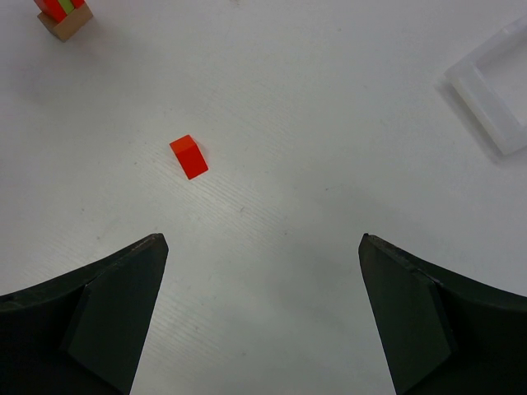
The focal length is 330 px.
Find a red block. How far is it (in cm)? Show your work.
Position in the image: (185, 148)
Edge pixels: (179, 138), (199, 175)
Apparent size = √((199 − 179)² + (175 − 138)²) = 42 px
Real size ≈ 4.7 cm
Distance = focal length × real size / apparent size = 330 × 4.7 / 42 = 36.9 cm
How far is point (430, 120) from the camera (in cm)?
39.5
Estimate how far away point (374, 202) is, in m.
0.368
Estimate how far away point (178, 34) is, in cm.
39.2
